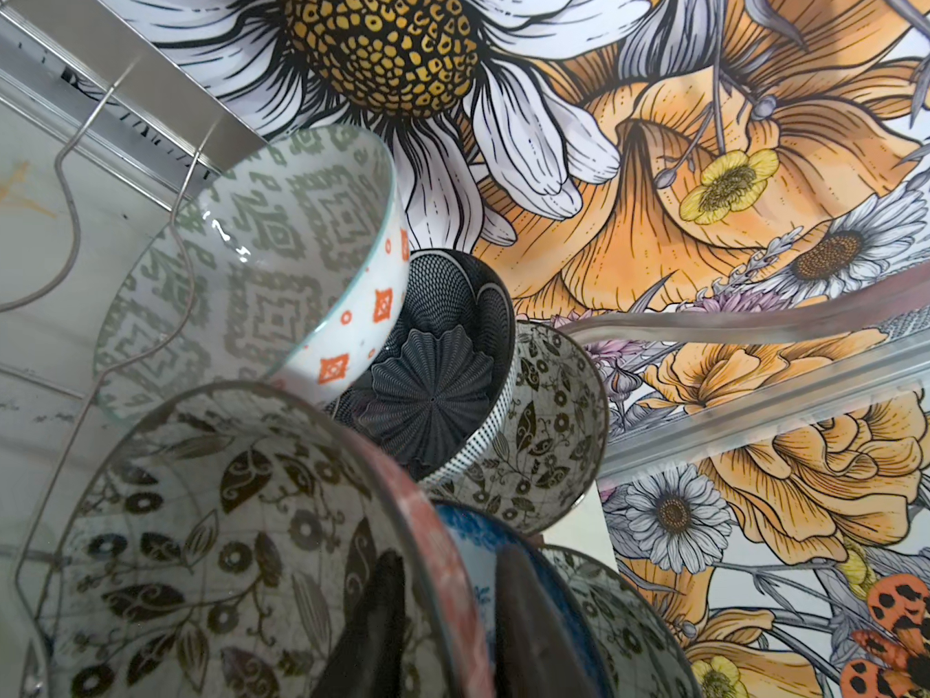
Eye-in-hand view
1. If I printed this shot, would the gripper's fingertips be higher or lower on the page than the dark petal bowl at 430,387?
Lower
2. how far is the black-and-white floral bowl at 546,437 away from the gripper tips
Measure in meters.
0.195m
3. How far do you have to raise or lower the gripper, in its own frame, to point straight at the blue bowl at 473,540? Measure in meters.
0.049m down
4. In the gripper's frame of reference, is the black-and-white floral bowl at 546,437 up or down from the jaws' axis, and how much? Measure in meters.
0.103m down
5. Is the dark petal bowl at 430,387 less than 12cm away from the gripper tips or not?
No
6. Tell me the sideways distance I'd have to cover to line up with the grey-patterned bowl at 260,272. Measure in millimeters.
82mm to the left
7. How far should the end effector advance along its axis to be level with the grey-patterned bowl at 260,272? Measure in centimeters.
13.0cm
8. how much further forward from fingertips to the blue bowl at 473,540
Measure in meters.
0.046m
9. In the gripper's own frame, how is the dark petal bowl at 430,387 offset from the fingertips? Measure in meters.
0.008m to the left, 0.055m down and 0.137m forward
